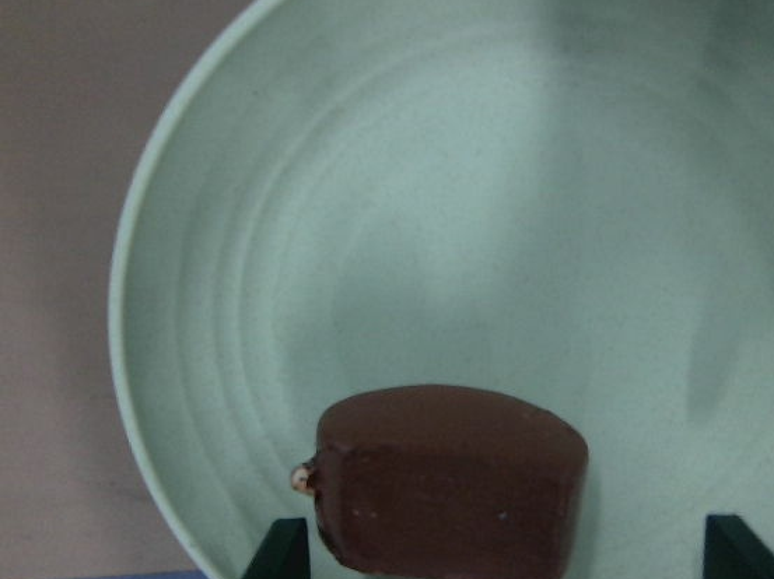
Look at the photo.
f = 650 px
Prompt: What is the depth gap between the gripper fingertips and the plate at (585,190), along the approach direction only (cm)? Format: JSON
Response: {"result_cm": 1.1}

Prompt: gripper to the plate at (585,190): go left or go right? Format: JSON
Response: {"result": "right"}

